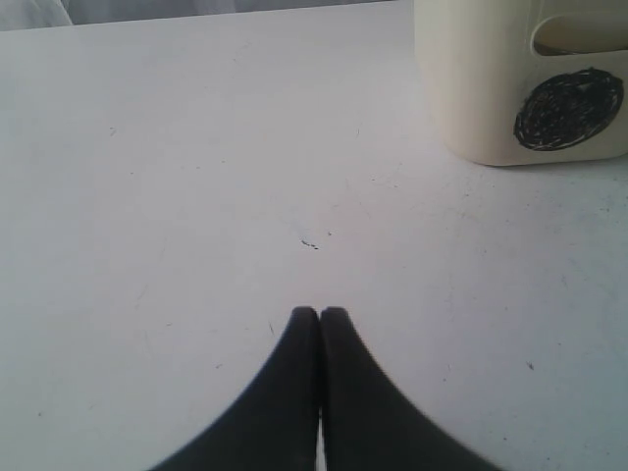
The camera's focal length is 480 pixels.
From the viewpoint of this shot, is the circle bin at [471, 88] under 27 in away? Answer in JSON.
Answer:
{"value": true}
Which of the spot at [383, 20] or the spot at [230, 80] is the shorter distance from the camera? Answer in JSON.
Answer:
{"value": "spot at [230, 80]"}
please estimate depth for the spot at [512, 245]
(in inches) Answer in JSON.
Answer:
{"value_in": 12.1}
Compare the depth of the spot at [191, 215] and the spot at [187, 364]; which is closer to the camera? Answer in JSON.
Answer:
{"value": "spot at [187, 364]"}
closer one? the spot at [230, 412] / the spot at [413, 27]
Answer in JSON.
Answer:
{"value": "spot at [230, 412]"}
